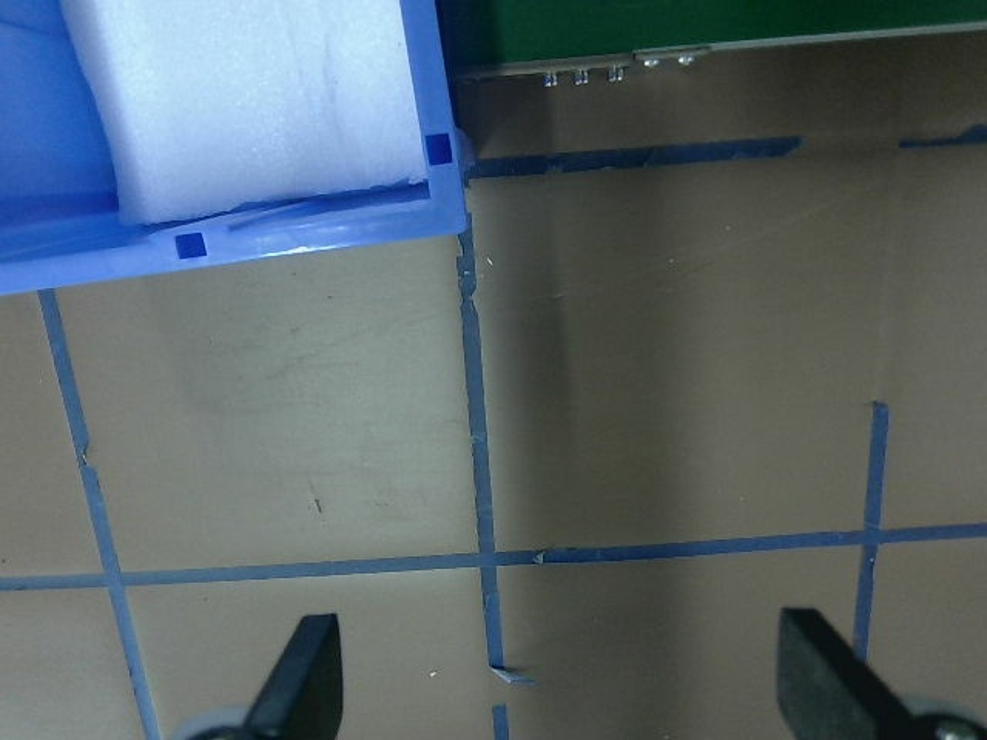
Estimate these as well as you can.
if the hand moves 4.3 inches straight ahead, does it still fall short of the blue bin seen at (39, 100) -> yep
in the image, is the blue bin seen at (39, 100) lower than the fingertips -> nope
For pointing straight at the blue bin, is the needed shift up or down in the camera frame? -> up
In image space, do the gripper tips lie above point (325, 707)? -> yep
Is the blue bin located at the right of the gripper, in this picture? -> nope
